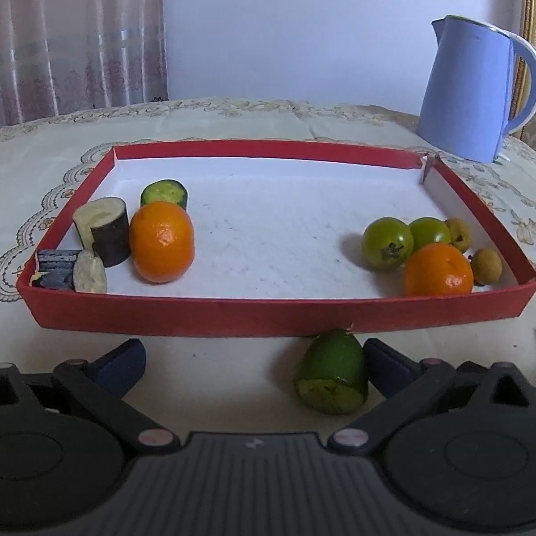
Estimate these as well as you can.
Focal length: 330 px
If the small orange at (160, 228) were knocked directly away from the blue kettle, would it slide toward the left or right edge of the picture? left
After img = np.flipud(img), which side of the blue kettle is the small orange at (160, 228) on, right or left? left
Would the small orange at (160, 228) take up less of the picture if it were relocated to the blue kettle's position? yes
